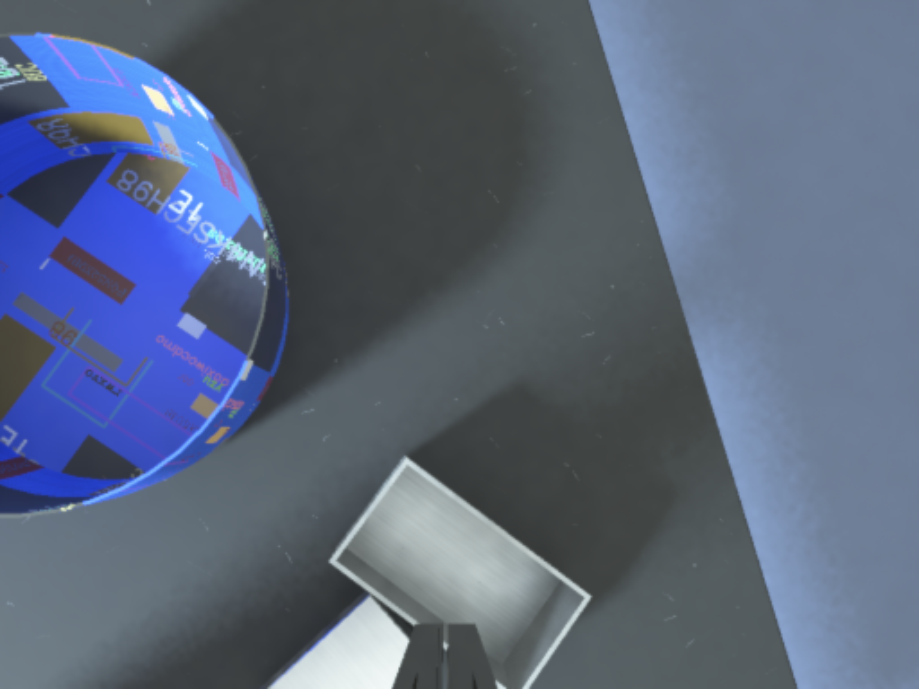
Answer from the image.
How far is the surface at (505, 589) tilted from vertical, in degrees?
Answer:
90 degrees.
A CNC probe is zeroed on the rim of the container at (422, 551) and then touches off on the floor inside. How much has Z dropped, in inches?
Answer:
2.2 in.
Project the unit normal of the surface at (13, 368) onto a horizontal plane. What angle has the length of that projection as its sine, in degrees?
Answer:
0 degrees.
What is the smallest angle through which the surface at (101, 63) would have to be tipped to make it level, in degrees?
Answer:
89 degrees.
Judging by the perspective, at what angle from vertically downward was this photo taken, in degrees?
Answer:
8 degrees.
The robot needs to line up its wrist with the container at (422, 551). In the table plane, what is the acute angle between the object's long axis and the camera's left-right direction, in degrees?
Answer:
37 degrees.
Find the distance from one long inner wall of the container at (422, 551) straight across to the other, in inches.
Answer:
2.2 in.
